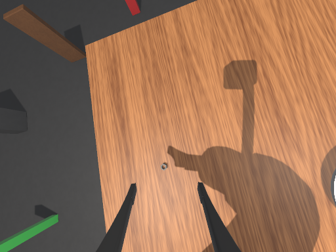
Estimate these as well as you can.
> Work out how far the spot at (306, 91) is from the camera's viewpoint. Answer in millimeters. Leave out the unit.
184
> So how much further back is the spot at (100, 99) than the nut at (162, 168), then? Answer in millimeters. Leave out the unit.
46
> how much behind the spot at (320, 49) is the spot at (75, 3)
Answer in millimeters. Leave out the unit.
1243
